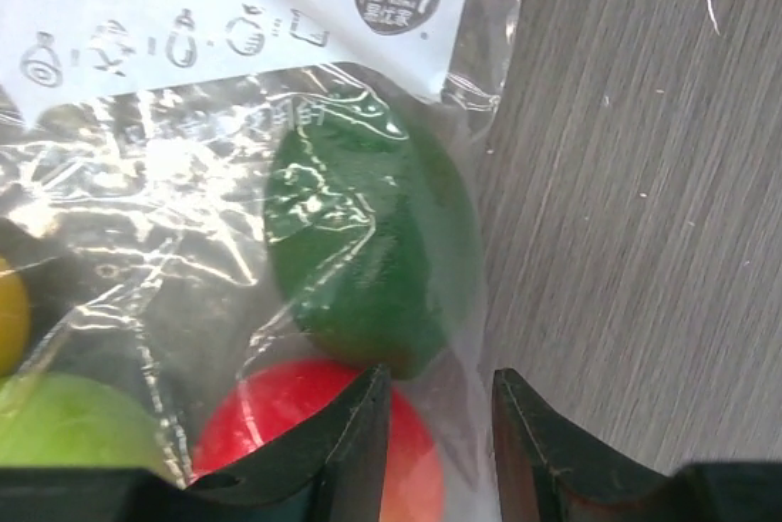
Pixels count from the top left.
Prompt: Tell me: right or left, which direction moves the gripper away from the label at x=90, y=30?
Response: Right

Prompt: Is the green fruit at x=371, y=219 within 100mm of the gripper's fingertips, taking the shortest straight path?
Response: Yes

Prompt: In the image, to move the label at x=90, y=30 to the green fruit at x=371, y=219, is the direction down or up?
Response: Down

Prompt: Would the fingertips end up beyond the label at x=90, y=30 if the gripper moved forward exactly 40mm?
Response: No

